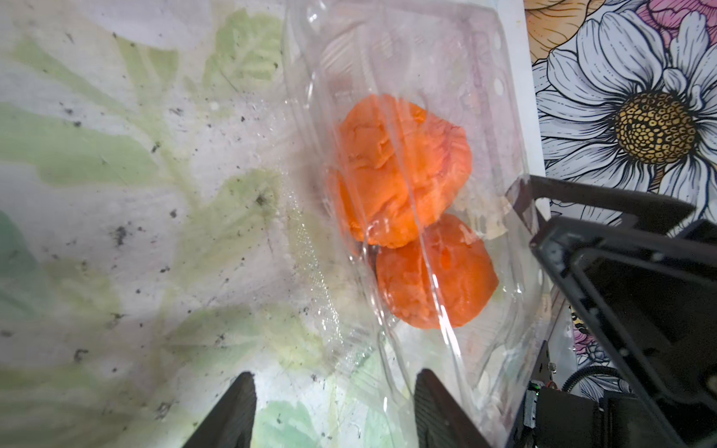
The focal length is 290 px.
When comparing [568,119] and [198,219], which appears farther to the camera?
[568,119]

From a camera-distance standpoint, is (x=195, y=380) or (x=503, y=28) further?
(x=503, y=28)

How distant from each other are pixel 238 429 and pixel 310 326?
6.2 centimetres

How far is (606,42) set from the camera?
46.7 centimetres

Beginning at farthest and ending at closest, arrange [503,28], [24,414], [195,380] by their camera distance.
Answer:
[503,28]
[195,380]
[24,414]

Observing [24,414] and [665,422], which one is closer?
[24,414]

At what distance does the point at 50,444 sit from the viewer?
75 millimetres

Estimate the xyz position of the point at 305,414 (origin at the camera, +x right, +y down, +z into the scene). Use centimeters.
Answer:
(-2.5, 8.3, 13.5)

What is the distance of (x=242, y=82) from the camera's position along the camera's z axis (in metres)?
0.119

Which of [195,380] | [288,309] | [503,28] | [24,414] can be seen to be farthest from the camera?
[503,28]

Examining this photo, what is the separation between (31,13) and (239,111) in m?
0.061

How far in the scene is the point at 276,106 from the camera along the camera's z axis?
0.130 m

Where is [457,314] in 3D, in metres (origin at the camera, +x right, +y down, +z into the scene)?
(0.051, 0.044, 0.157)

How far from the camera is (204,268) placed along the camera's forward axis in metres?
0.105

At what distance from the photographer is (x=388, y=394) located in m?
0.178

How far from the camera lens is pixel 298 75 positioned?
13.9 cm

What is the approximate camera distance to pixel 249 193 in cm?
11.9

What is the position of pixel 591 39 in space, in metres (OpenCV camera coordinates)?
(0.355, -0.266, 0.476)

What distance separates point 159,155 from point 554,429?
0.415 meters

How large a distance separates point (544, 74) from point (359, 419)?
583 mm

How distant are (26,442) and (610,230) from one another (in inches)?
7.61

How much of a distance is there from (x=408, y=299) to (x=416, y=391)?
5.9 cm

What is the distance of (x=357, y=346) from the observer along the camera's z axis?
0.528 feet
